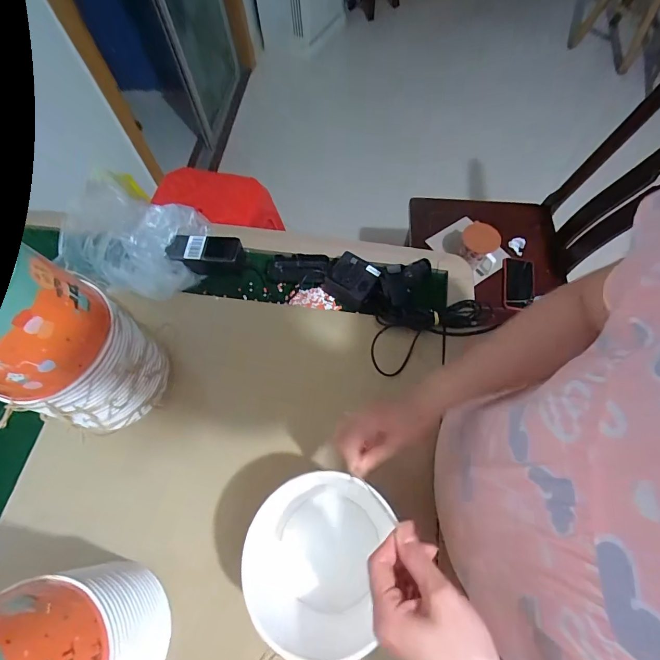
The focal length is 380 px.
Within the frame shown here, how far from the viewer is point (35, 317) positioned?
1.202ft

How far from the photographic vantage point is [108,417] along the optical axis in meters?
0.522

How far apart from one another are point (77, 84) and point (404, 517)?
4.829 feet

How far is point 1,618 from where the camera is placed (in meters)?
0.301

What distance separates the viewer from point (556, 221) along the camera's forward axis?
1170mm

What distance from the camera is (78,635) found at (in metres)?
0.335

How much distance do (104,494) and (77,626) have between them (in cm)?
24.7

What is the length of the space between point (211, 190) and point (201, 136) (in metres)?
1.398

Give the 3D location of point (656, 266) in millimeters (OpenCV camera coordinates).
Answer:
(204, -40, 235)

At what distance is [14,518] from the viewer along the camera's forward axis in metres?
0.510

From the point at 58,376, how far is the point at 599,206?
1.123 metres

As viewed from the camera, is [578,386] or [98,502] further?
[98,502]

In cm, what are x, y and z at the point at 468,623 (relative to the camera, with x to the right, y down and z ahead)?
(8.9, 18.9, 24.3)

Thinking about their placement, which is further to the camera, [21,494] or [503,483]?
[21,494]

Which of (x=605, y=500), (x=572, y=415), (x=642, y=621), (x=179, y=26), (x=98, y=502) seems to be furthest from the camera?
(x=179, y=26)

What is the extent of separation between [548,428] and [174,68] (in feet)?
7.405

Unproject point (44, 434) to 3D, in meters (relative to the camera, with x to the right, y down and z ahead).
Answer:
(-0.406, 0.148, 0.537)

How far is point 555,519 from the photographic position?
268mm

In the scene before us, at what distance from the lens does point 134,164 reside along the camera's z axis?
1.345 meters

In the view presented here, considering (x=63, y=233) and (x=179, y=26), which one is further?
(x=179, y=26)

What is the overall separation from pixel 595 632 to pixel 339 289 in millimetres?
508

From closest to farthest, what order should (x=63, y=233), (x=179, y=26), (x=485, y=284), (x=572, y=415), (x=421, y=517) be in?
(x=572, y=415) → (x=421, y=517) → (x=63, y=233) → (x=485, y=284) → (x=179, y=26)

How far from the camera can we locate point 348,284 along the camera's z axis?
623 mm
